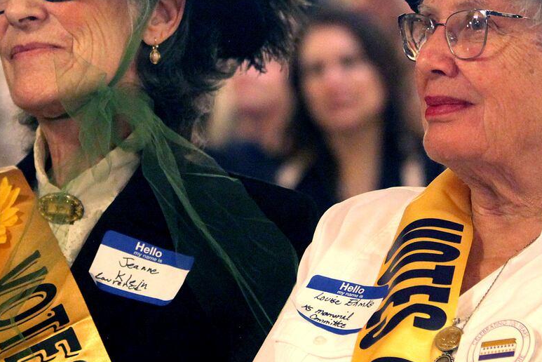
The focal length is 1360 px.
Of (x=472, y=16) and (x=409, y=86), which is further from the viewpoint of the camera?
(x=409, y=86)

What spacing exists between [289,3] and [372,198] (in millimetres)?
586

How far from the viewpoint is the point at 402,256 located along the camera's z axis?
2368 mm

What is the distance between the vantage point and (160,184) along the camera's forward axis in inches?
106

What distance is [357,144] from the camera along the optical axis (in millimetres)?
4932

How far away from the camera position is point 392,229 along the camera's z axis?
8.21 ft

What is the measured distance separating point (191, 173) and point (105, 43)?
31 centimetres

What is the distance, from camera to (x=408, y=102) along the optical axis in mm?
4916

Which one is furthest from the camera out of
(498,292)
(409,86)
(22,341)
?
(409,86)

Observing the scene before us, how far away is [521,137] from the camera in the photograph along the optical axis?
2.27 meters

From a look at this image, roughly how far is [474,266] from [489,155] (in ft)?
0.67

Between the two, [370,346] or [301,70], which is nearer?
[370,346]

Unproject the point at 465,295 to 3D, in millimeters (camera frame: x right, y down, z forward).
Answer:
(320, 188, 2274)

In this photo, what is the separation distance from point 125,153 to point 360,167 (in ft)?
7.36

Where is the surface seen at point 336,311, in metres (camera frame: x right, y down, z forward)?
(0.11, 0.23, 2.39)

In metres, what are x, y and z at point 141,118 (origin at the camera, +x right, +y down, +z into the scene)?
(-0.26, -0.12, 2.71)

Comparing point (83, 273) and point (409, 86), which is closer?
point (83, 273)

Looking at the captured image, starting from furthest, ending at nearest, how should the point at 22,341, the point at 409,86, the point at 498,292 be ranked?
the point at 409,86, the point at 22,341, the point at 498,292

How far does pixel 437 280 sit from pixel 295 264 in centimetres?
48

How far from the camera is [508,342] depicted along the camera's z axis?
211cm

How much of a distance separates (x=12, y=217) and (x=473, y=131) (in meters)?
0.99

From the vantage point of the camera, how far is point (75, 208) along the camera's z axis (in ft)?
8.94

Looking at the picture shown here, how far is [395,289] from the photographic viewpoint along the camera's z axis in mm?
2326
